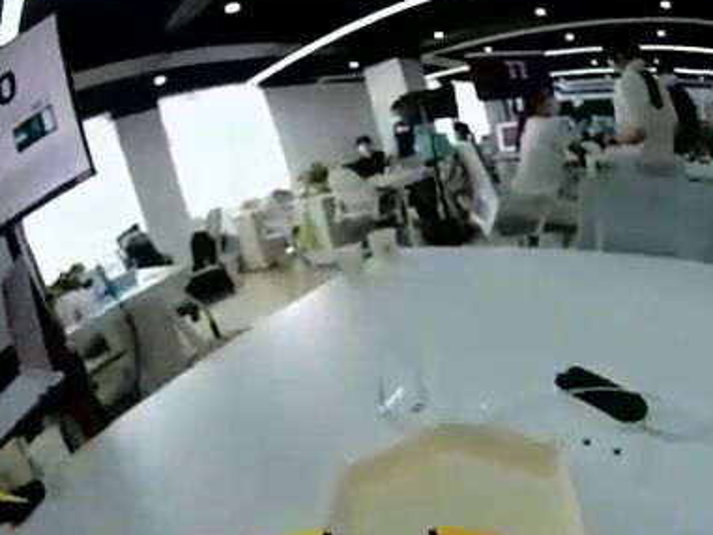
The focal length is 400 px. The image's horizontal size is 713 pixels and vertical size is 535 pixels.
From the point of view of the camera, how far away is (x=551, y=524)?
22.6 cm

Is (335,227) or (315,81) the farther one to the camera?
(315,81)

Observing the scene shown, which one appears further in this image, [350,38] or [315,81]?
[315,81]

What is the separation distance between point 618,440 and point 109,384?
3509 mm

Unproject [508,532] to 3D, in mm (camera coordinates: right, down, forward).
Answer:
(118, 201, 240)

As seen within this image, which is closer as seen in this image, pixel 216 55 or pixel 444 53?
pixel 216 55

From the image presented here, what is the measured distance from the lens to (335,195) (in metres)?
3.688

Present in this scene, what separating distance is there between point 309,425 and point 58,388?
52.8 cm

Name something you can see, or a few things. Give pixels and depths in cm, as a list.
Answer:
- cream hexagonal container [472, 485]: 29.7 cm

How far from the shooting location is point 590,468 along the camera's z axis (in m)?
0.275

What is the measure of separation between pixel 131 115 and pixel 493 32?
501.5cm

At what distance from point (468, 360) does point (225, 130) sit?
5543mm

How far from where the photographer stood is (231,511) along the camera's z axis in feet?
1.113

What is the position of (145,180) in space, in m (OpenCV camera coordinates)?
(-2.646, -1.207, 4.434)

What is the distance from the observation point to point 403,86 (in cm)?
607.3

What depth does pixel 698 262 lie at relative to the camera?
0.597 meters

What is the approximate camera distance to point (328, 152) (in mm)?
6359

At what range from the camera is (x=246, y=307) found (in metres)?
3.625
